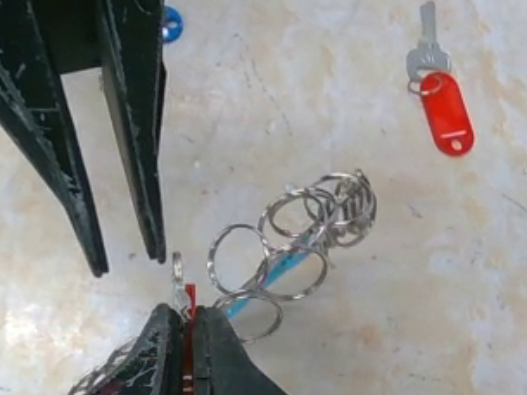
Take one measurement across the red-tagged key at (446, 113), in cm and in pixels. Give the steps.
Physical span ≈ 4.9 cm
Endpoints: (432, 72), (460, 154)
Span in pixels = √((460 − 432)² + (154 − 72)²) = 87 px
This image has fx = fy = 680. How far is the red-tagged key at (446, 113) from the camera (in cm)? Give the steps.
Depth = focal length × physical span / span in pixels = 680 × 4.9 / 87 = 38.3 cm
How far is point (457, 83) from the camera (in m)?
0.372
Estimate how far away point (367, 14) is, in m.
0.387
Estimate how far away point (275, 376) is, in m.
0.331
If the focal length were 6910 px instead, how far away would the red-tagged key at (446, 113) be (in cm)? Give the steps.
Depth = focal length × physical span / span in pixels = 6910 × 4.9 / 87 = 389.2 cm
